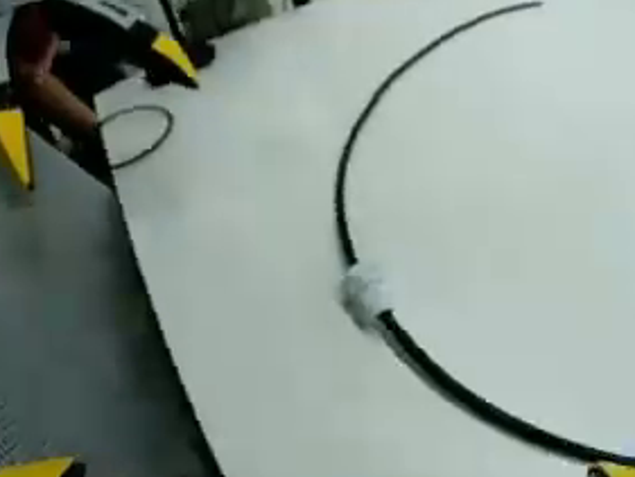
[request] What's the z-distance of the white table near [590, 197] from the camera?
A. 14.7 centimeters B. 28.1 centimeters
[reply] B
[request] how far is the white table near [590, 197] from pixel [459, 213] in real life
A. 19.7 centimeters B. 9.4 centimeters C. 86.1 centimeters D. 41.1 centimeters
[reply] B
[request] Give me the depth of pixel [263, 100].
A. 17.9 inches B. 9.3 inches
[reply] A
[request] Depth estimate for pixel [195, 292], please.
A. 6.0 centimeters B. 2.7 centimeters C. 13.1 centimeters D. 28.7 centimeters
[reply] D
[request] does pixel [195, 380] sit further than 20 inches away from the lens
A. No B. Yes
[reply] A
